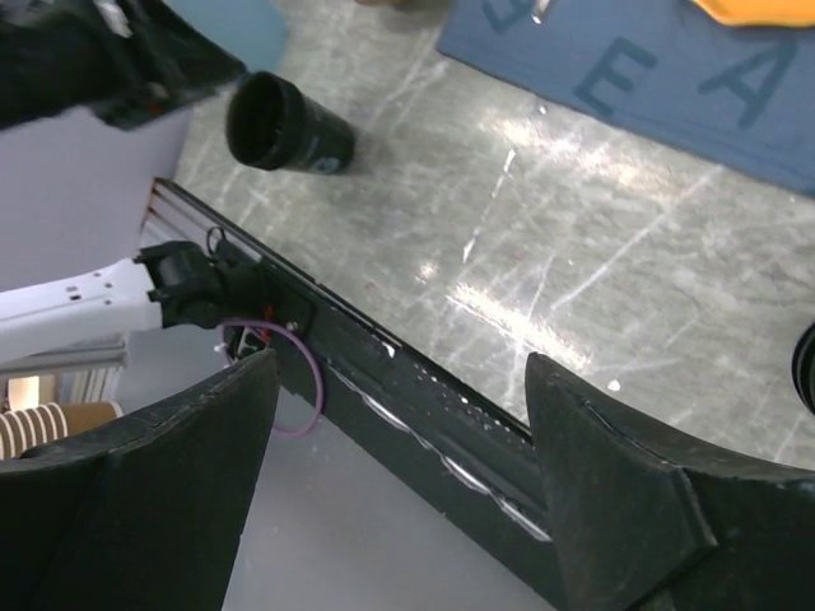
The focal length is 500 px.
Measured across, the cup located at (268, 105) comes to 7.3 cm.
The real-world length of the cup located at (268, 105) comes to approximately 13.3 cm.
